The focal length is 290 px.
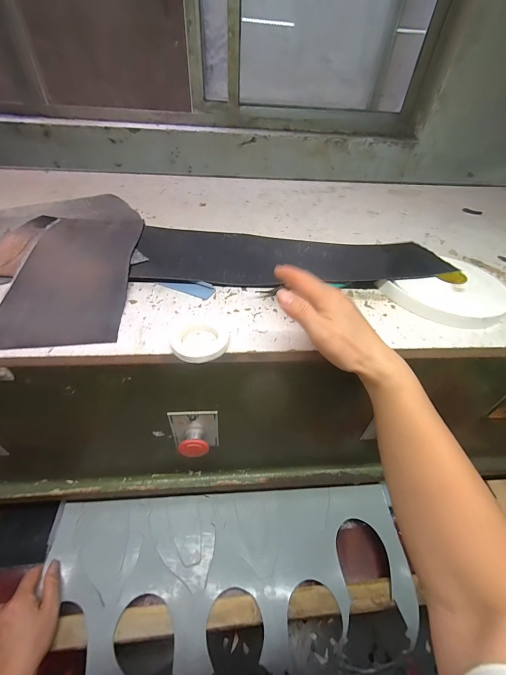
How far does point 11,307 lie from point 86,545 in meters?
0.37

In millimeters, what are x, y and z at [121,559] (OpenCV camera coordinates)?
(-199, 335, 437)

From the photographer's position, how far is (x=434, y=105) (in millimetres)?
1270

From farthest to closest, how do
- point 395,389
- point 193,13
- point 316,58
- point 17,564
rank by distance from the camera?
1. point 316,58
2. point 193,13
3. point 17,564
4. point 395,389

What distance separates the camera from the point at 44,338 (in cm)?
30.7

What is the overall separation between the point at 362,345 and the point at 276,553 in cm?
40.1

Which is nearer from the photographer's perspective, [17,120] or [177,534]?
[177,534]

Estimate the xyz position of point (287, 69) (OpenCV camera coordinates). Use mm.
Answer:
(156, -1204, 1299)

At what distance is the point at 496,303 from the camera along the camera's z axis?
35.1 cm

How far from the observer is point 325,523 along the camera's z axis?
19.14 inches

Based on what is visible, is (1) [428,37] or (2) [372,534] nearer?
(2) [372,534]

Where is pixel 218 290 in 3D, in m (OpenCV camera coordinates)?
(-0.045, -0.063, 0.385)

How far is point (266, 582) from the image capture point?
0.43 meters

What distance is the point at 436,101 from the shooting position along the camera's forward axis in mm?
1255

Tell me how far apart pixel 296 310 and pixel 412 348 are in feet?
0.53

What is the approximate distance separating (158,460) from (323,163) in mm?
1529

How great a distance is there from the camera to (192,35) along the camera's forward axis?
3.852ft

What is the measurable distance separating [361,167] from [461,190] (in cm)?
77.1

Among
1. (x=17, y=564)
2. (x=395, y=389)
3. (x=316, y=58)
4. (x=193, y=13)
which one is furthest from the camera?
(x=316, y=58)

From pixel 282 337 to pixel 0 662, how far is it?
49.7 cm

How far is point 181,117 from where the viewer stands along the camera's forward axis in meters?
1.38

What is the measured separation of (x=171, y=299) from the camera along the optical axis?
36.7 centimetres
